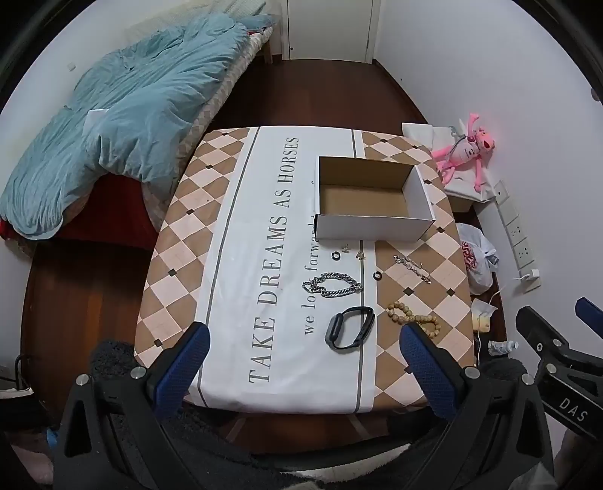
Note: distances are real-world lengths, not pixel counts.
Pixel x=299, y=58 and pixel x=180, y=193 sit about 2350 millimetres from each other.
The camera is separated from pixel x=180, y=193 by 416 millimetres.
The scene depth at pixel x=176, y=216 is 391 millimetres.
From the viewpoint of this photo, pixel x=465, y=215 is 874 millimetres away.
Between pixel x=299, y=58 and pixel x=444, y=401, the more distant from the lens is pixel x=299, y=58.
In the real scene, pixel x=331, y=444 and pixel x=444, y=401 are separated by 756 millimetres, point to point.
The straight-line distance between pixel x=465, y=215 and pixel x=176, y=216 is 1114 millimetres.
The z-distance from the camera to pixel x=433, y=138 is 862 millimetres.
